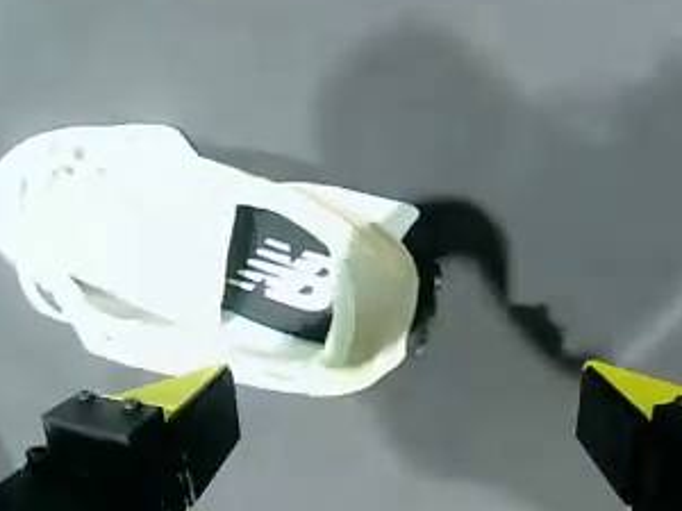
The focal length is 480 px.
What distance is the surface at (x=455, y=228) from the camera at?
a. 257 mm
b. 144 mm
a

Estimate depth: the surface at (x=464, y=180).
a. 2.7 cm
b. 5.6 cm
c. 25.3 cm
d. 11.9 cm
c

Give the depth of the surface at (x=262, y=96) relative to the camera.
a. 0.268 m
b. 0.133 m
a

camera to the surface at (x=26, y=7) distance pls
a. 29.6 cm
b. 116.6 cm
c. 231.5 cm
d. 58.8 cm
a

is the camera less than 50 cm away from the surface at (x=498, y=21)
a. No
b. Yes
b

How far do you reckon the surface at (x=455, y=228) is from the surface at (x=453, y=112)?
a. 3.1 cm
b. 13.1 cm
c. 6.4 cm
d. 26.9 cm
c

